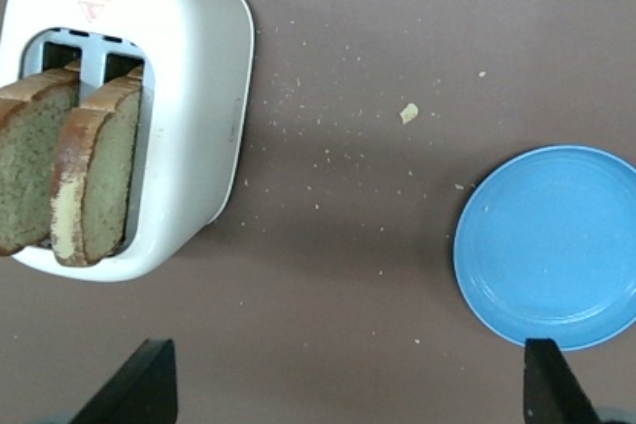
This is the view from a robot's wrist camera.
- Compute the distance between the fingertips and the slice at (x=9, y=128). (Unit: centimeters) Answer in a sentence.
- That's about 26.7 cm.
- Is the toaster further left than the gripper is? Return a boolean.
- True
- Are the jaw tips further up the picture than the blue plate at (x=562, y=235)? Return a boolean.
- False.
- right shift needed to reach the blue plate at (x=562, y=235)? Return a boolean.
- True
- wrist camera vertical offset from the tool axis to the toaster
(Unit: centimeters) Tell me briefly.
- Looks like 11.6 cm up.
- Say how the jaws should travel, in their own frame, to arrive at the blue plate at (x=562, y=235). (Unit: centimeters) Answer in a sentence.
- It's 17.1 cm right, 7.2 cm down and 38.5 cm forward.
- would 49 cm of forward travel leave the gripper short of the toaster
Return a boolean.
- False
